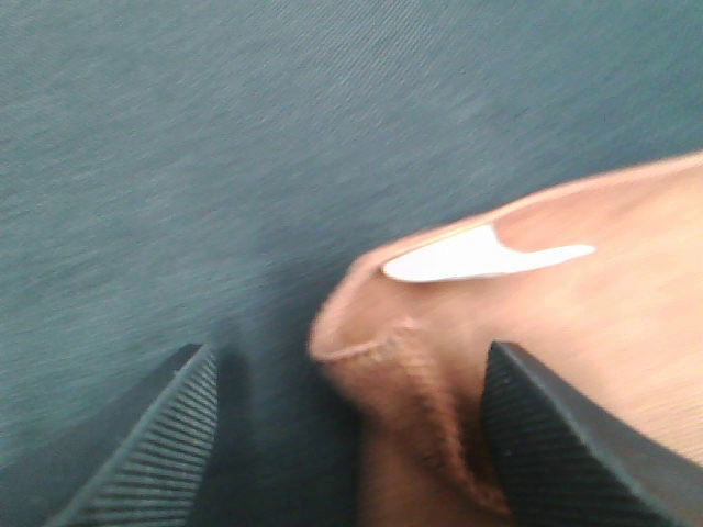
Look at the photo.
From the viewpoint of this photo, the point at (643, 138) is 0.168m away.
The distance from the camera to the point at (265, 247) is 0.157m.
The depth at the point at (409, 184) is 0.165m.
Comparing the point at (52, 248) with the point at (500, 407), the nearer to the camera is the point at (500, 407).
The point at (589, 333) appears at a camera distance of 0.135m.
From where the picture was taken, the point at (341, 249) is about 0.155m away.
Going straight from the point at (52, 248) to the point at (500, 407) covers 0.133m.
